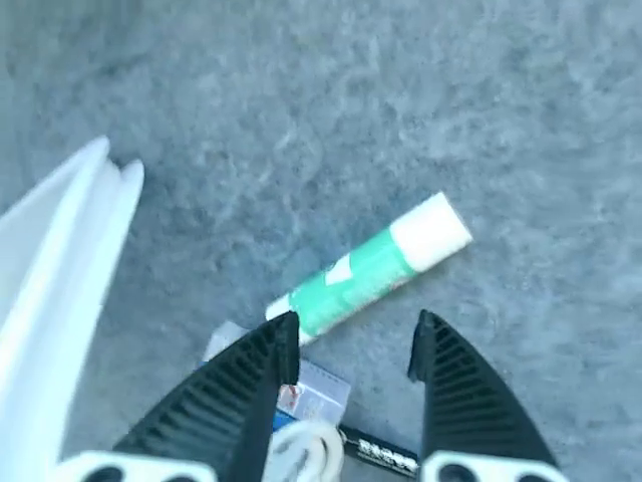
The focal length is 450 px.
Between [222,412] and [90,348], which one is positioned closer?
[222,412]

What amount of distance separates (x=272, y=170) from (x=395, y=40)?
6.7cm

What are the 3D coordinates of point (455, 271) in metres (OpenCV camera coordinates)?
(0.047, 0.011, 0.171)

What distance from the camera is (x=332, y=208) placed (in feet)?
0.59

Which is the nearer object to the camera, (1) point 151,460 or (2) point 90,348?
(1) point 151,460

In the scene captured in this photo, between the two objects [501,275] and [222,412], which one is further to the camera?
[501,275]

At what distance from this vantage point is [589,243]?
0.513ft

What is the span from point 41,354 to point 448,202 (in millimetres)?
140

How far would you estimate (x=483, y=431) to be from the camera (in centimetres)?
8.5

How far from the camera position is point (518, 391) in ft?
0.57

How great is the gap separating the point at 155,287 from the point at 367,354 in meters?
0.10

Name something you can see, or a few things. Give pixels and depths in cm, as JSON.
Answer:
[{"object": "pen", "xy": [381, 457], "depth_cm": 18.9}, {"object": "small white packet", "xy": [313, 386], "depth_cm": 17.9}]

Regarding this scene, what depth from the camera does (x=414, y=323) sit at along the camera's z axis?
0.18 meters

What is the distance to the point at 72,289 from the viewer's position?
0.480 ft

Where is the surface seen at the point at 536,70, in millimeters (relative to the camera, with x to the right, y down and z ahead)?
(67, -57, 150)

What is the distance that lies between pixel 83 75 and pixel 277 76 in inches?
3.55

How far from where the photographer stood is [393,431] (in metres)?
0.19

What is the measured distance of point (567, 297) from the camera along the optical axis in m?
0.16
